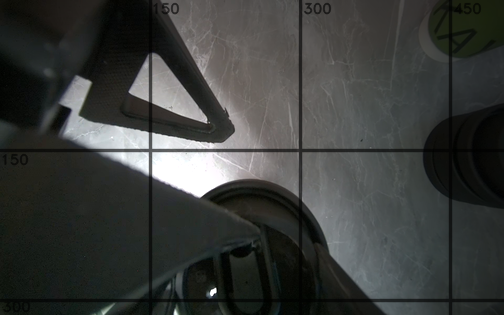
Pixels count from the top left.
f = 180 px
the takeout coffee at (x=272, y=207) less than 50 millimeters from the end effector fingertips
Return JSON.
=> {"result": true}
